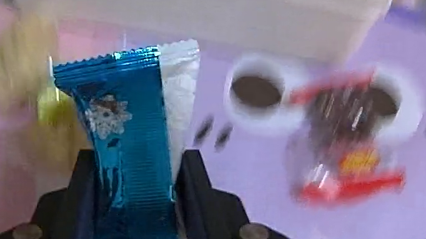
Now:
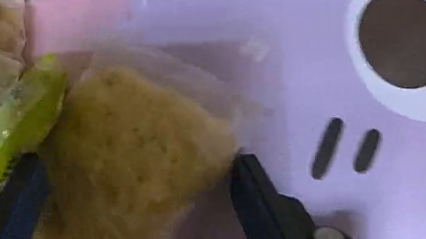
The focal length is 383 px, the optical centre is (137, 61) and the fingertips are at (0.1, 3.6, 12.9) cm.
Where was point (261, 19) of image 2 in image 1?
[185, 62]
